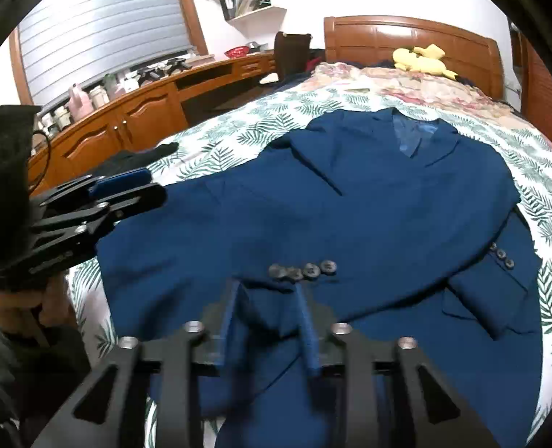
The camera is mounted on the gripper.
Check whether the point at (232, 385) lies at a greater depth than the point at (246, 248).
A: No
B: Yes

A

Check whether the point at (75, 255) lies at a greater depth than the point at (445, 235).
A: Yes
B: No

B

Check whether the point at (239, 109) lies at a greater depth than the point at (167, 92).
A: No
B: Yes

A

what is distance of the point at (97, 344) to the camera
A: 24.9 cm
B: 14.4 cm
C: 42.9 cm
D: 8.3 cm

B

